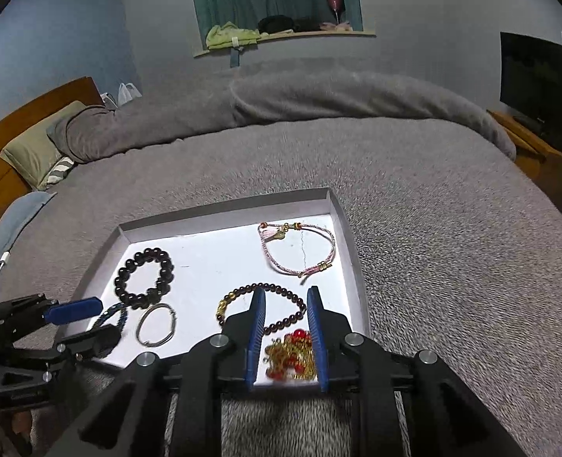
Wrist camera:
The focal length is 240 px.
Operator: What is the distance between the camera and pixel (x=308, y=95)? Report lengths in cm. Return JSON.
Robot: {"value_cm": 55.9}
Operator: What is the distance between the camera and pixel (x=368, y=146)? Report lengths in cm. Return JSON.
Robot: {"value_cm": 40.5}
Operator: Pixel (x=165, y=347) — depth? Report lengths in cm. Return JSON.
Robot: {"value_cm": 17.6}
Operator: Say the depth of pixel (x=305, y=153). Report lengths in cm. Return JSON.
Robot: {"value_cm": 42.0}
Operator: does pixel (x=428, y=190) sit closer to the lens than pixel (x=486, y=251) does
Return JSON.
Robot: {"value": false}
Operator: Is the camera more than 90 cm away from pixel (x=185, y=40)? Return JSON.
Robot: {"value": true}
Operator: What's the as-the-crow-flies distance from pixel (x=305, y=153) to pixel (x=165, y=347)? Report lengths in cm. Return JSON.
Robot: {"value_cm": 37.2}
